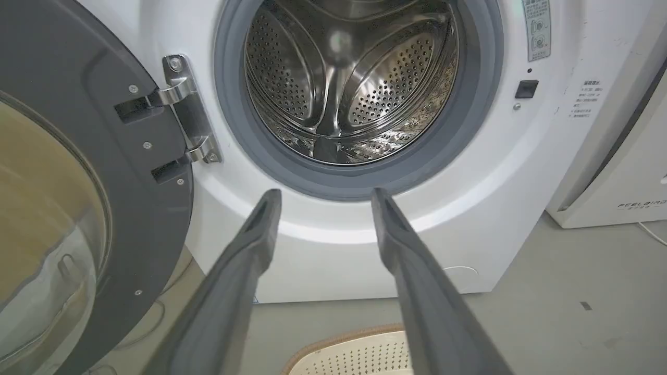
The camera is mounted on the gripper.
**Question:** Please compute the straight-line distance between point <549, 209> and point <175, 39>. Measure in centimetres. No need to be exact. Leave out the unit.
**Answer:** 99

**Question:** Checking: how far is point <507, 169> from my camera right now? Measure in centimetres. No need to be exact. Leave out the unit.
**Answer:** 37

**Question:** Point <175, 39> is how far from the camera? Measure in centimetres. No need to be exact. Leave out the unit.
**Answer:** 28

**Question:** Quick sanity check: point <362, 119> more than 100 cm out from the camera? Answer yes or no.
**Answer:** No.

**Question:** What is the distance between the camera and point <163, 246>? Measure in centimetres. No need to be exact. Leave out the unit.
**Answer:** 32

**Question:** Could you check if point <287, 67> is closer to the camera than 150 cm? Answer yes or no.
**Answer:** Yes.

